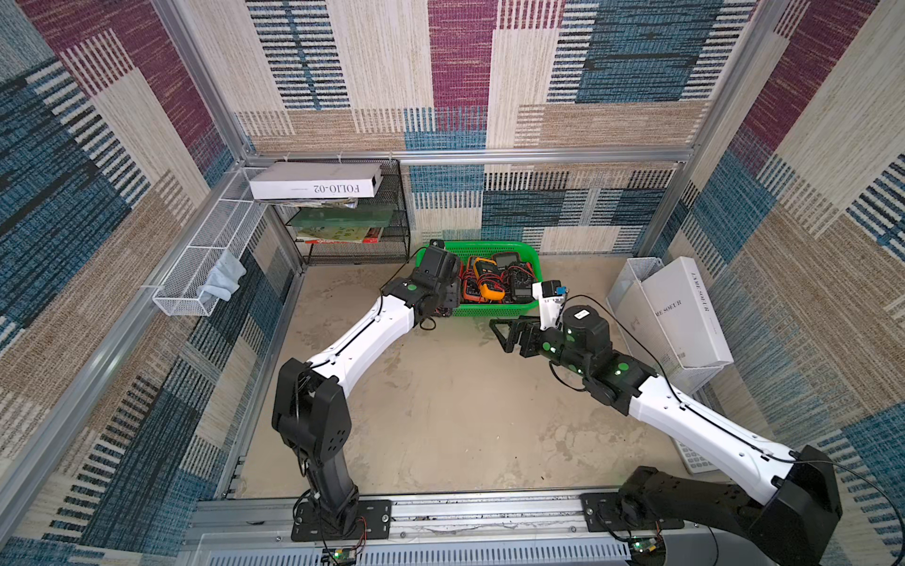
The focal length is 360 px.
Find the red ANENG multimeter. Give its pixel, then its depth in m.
(502, 260), 1.092 m
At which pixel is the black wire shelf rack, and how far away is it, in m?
(397, 242), 1.030 m
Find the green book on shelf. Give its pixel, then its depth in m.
(335, 223), 0.948 m
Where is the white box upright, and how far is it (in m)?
(679, 300), 0.851 m
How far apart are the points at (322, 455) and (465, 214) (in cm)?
83.6
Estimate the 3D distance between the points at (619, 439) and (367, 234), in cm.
84.5
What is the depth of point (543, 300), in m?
0.674
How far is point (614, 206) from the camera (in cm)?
112.5
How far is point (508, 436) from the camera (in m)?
0.860
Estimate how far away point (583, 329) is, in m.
0.556
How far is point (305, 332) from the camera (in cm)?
105.5
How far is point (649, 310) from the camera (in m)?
0.879
